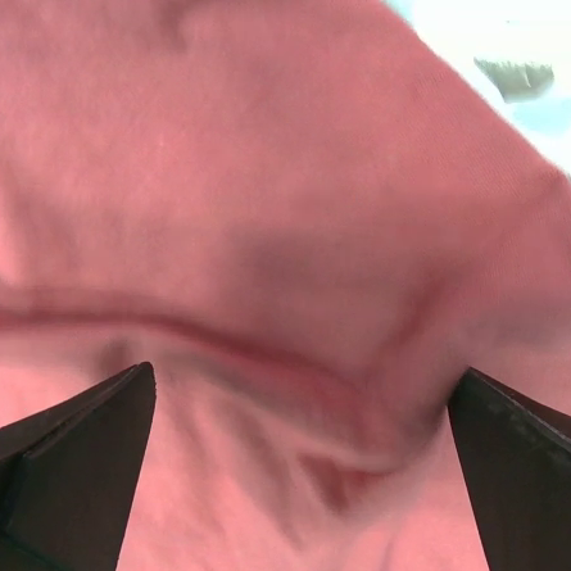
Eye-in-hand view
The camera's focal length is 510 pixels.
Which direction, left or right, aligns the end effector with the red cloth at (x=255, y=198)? left
